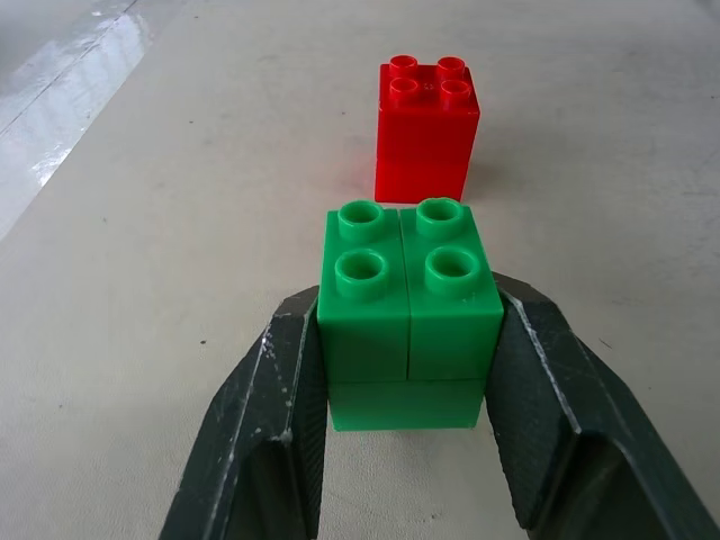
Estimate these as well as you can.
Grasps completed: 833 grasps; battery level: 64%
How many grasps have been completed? 833 grasps have been completed.
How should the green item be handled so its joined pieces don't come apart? Hold it with a steady, gentle grip and avoid twisting or pulling on its pieces.
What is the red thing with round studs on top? A toy building block
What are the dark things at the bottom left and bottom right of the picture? Gripper fingers
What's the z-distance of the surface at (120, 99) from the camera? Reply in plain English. In camera coordinates, the surface at (120, 99) has a depth of 20.2 cm.
